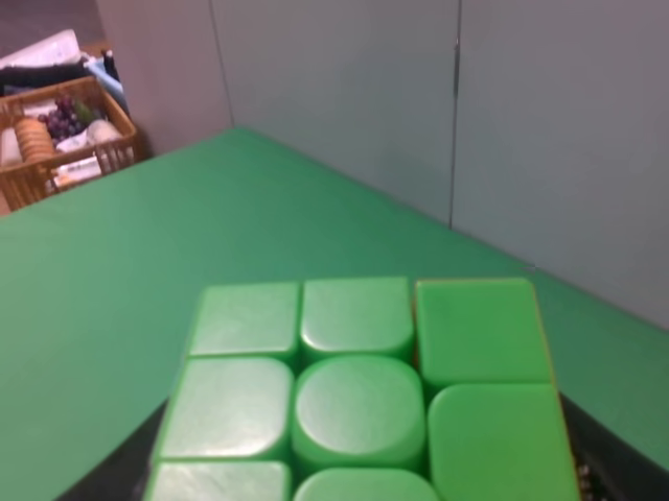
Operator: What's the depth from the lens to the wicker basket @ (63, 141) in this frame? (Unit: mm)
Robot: about 1138 millimetres
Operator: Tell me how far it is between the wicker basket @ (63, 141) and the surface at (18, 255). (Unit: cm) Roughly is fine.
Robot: about 59 centimetres
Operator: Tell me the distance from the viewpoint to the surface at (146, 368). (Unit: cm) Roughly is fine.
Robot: about 48 centimetres
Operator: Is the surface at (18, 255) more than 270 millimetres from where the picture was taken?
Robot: yes
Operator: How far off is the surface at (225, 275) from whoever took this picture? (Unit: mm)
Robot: about 557 millimetres
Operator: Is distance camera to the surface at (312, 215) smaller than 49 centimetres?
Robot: no
